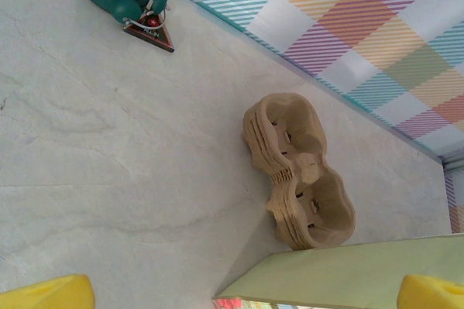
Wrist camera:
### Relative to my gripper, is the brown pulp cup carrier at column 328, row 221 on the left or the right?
Pretty sure it's right.

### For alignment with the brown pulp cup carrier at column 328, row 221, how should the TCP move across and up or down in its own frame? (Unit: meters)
Shift 0.119 m to the right and 0.173 m down.

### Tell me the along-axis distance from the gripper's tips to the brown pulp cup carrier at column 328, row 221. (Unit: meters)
About 0.289 m.

